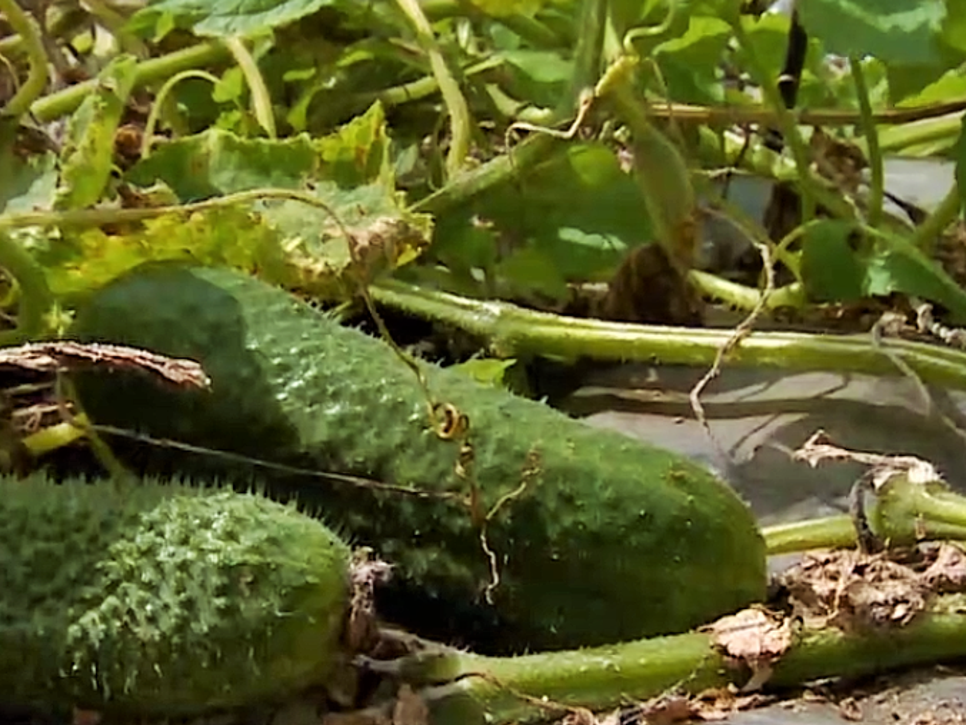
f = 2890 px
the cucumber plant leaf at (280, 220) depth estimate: 61 cm
